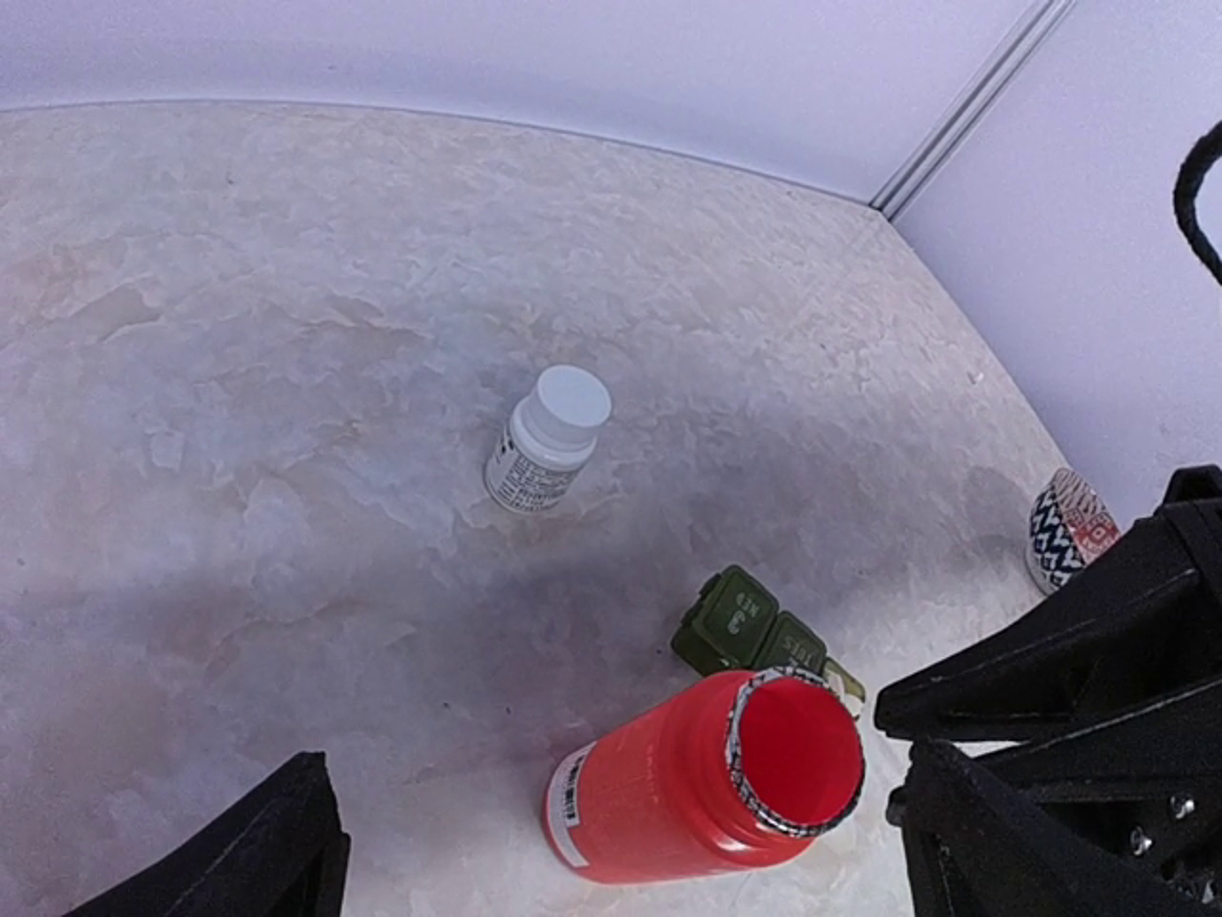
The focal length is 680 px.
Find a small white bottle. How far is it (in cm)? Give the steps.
Location: (548, 438)
Opposite edges: (508, 420), (586, 459)
Apparent size = √((586 - 508)² + (459 - 420)²) = 87 px
Real size ≈ 3.2 cm
Distance = focal length × real size / apparent size = 680 × 3.2 / 87 = 25.0 cm
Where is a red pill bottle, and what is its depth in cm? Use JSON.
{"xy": [722, 782], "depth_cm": 13.3}
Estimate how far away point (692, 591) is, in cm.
28.9
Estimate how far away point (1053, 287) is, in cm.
65.4
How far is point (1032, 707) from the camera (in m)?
0.124
